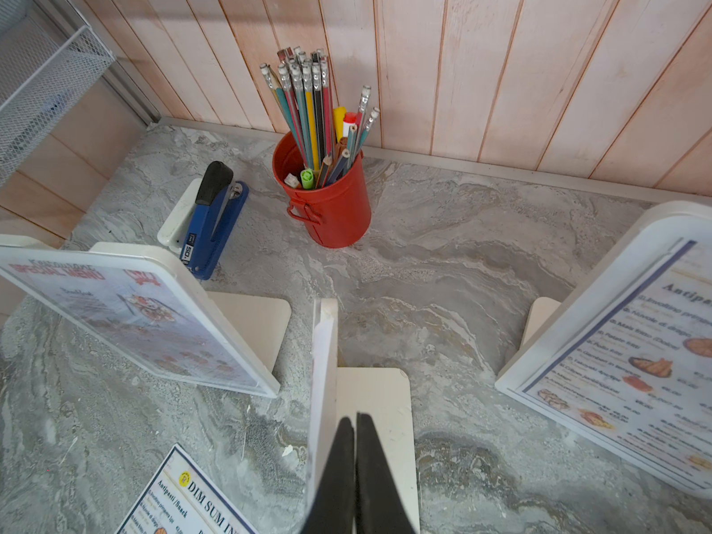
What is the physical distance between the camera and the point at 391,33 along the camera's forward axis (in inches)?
13.22

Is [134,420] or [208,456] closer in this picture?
[208,456]

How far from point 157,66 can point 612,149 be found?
686mm

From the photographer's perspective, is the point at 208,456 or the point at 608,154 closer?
the point at 208,456

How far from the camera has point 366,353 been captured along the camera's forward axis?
343mm

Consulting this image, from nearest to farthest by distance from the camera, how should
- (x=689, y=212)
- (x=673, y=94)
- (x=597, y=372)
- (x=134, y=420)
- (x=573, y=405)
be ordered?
1. (x=689, y=212)
2. (x=597, y=372)
3. (x=573, y=405)
4. (x=673, y=94)
5. (x=134, y=420)

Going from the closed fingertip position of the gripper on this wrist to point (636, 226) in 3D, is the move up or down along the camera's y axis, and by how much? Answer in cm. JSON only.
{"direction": "up", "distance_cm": 6.8}

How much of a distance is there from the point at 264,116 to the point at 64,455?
512 millimetres

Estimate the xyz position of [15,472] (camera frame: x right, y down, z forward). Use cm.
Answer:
(-40.6, 22.9, 36.0)

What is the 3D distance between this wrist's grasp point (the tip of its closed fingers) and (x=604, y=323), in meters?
0.182

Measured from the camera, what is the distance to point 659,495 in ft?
0.842

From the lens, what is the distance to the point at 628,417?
23.1cm

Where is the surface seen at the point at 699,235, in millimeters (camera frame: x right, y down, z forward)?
(155, -13, 134)

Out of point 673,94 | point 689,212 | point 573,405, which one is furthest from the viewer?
point 673,94

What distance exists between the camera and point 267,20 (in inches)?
14.68

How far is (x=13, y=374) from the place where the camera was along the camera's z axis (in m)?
0.414

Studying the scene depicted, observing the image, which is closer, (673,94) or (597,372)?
(597,372)

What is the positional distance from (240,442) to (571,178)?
0.506m

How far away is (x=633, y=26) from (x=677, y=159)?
165 millimetres

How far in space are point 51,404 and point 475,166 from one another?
0.633 m

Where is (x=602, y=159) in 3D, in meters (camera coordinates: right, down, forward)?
(0.309, -0.125, 0.369)

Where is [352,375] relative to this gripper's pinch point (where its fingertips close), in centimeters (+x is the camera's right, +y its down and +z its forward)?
(-0.5, 6.3, 23.8)

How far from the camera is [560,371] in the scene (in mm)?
236

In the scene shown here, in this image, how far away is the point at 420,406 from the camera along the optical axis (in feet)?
1.025

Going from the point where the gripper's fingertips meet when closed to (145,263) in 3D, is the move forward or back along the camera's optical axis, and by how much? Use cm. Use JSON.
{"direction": "forward", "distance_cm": 8.2}

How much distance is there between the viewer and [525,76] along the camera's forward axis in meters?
0.326

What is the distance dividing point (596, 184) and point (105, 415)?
2.199ft
